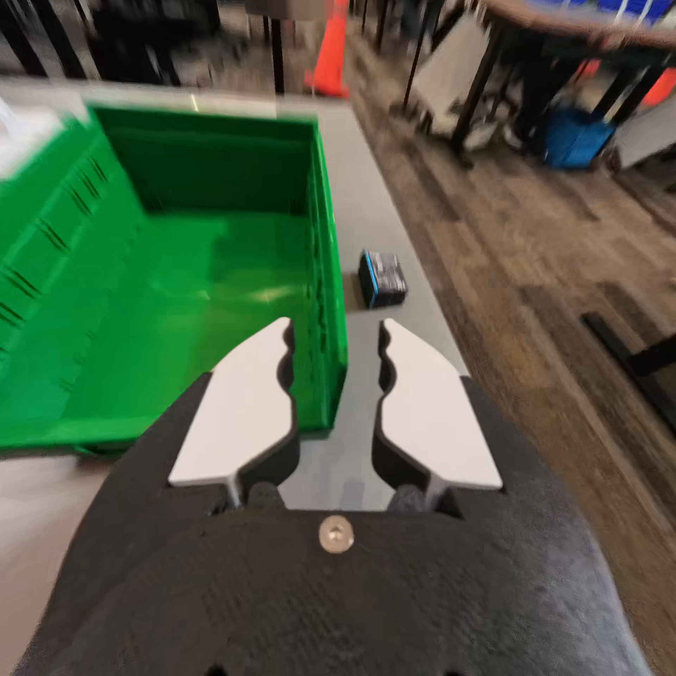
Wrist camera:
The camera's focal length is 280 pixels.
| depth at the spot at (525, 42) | 157 cm. |
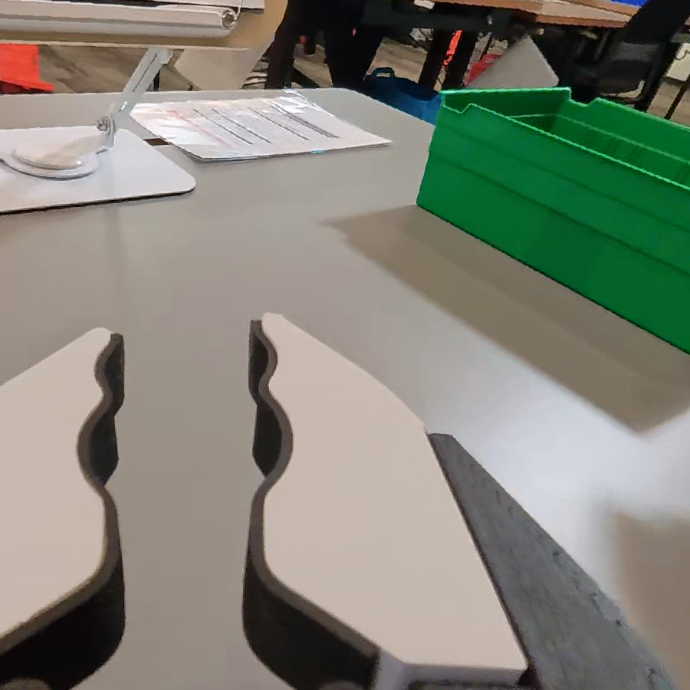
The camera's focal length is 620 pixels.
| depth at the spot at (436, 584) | 7 cm. |
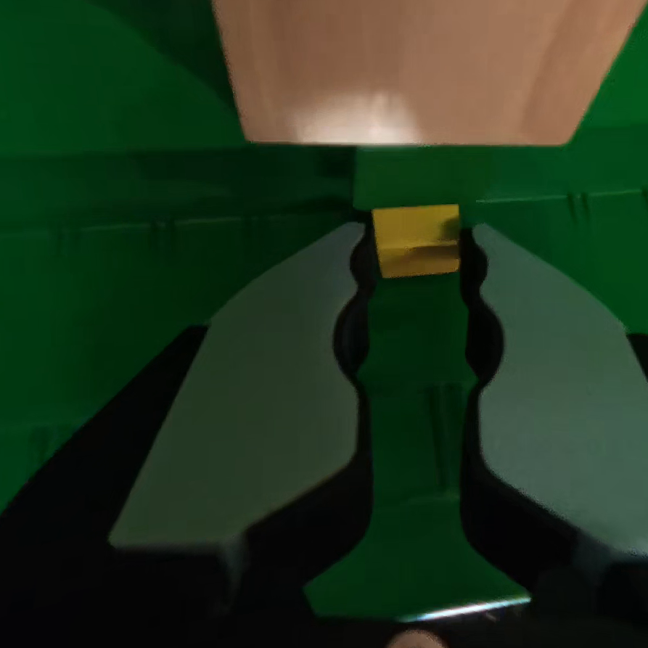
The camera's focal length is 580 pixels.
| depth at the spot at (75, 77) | 11 cm. |
